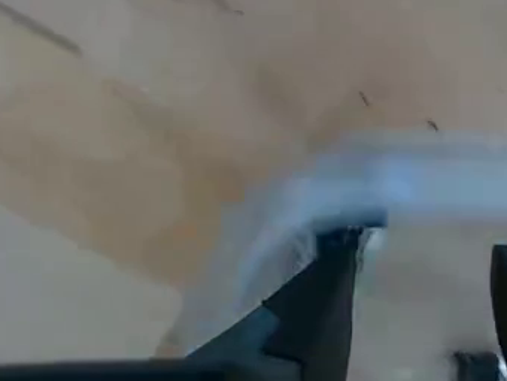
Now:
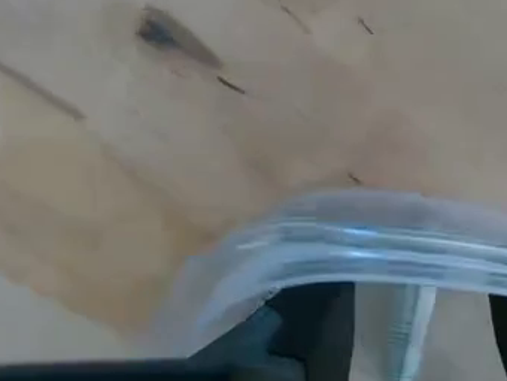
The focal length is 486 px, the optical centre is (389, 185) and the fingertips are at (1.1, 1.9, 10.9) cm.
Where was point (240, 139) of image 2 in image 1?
[245, 65]
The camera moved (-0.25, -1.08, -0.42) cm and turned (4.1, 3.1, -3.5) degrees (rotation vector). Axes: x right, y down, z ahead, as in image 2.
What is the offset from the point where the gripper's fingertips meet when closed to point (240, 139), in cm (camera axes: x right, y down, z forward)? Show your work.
Match in image 1: (245, 65)
Lens distortion: small
Corrected for the turn = (245, 65) rotated by (-4.1, -3.1, 3.5) degrees = (225, 90)
Shift in y = 90 - 139 = -49 px
Pixels from centre = 90 - 185 = -95 px
Depth = (focal length * move down - pixels from centre * move ahead) / shift = (486 * (-1.08) - (-95) * (-0.42)) / (-49) = (-524.88 - 39.9) / (-49) = -564.78 / (-49) = 11.5 cm
Right of the camera = (x - centre x) * depth / focal length = (240 - 389) * 11.5 / 486 = -3.5 cm
Down from the camera = (y - centre y) * depth / focal length = (139 - 185) * 11.5 / 486 = -1.1 cm
Offset = (right, down, depth) - fingertips = (-3.5, -1.1, 11.5) - (1.1, 1.9, 10.9) = (-4.6, -3.0, 0.6) cm
Would the fingertips close on that exact spot? no
